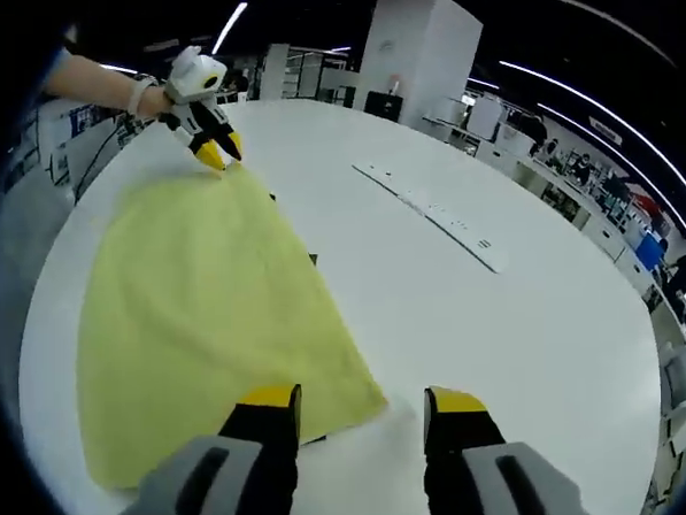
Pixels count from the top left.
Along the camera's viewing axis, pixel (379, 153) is 0.498 meters out.
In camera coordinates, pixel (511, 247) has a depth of 0.287 meters.
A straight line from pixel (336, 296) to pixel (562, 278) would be 0.345 meters long.
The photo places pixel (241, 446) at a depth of 0.053 meters.
